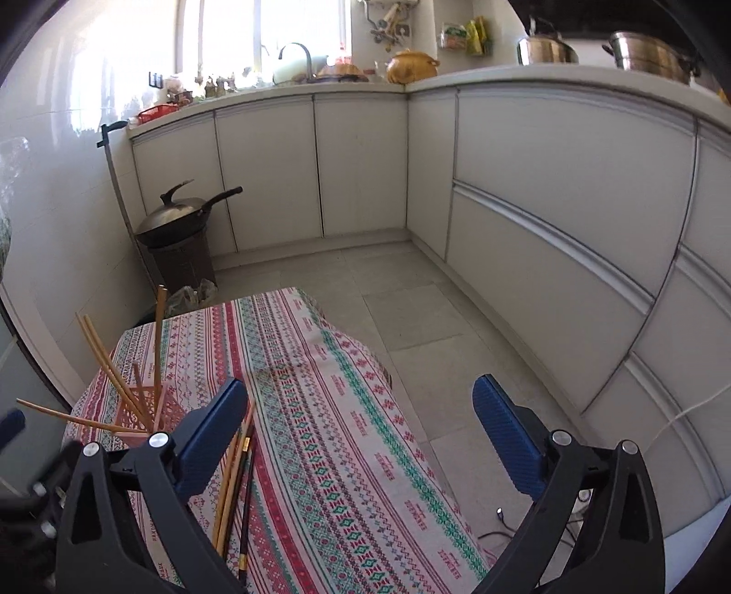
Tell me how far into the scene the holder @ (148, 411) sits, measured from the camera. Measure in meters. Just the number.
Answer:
0.254
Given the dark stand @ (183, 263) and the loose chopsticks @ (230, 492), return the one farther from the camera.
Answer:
dark stand
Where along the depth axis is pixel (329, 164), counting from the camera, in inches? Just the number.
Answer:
42.2
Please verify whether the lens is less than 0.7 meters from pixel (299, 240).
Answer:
no
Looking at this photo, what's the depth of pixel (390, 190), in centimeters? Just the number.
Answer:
120.6
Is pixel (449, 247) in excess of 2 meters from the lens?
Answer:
no
